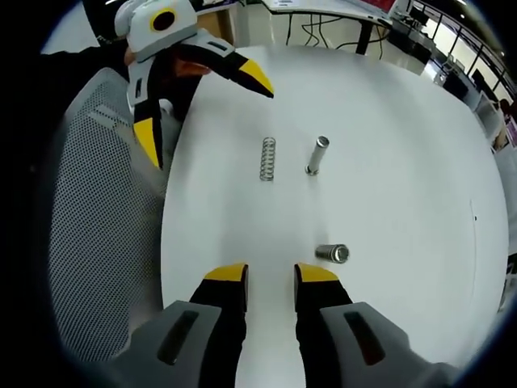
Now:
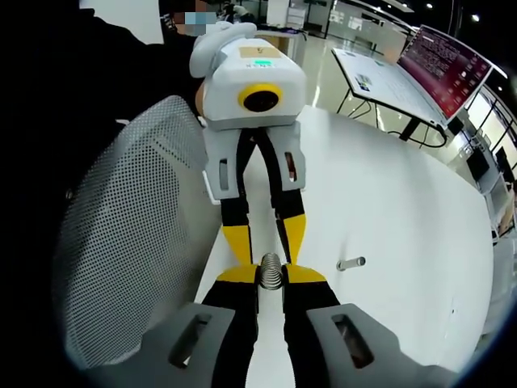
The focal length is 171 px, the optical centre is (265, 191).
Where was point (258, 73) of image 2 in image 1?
moved
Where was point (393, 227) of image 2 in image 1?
[366, 122]
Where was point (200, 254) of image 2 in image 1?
[160, 206]
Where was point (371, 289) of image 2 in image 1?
[363, 191]
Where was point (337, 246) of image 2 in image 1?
[299, 149]
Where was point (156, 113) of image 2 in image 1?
[91, 88]
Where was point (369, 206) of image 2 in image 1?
[328, 106]
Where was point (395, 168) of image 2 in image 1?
[351, 74]
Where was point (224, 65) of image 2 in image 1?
moved
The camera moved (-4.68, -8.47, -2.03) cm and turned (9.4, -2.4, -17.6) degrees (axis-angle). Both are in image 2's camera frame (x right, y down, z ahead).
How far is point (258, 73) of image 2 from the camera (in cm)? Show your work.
In image 1: it moved, so can't triangulate
Estimated depth ≈ 7.7 cm
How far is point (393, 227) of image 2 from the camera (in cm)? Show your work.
In image 1: (366, 122)
Lens distortion: too large to triangulate
Estimated depth ≈ 24.4 cm
